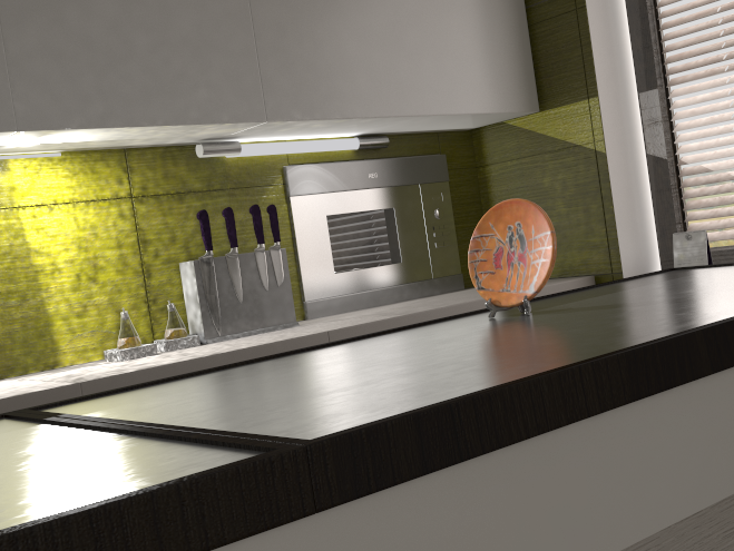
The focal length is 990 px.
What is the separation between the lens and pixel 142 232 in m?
2.66

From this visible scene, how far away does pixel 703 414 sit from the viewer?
3.59ft

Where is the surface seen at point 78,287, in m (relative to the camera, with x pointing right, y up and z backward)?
(-0.74, -0.03, -2.54)

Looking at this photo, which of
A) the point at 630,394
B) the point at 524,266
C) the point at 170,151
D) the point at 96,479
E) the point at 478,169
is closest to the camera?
the point at 96,479

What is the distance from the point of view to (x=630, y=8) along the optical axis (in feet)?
10.1

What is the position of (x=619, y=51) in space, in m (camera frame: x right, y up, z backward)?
(0.80, 0.71, -3.12)

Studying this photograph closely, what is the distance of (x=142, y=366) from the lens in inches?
86.8

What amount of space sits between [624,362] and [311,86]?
1782 millimetres

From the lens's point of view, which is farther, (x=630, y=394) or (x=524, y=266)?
(x=524, y=266)

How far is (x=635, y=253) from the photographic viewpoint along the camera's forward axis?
10.2 feet

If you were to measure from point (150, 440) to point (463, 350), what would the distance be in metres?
0.48

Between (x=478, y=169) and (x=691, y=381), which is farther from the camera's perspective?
(x=478, y=169)

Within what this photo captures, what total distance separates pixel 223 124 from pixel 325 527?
5.97ft

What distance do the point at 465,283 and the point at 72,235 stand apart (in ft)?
4.57

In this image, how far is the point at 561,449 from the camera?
3.10 ft

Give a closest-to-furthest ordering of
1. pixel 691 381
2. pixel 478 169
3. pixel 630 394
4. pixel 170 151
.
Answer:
pixel 630 394, pixel 691 381, pixel 170 151, pixel 478 169

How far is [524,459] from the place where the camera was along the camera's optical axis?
0.91m

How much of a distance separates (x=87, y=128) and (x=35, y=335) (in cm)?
57

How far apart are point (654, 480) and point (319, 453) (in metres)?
0.44

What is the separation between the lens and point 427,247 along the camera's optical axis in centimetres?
329

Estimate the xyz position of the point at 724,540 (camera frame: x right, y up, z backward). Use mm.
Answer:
(532, -394, -1461)

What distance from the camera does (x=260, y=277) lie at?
271cm

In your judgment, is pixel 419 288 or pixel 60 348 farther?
pixel 419 288
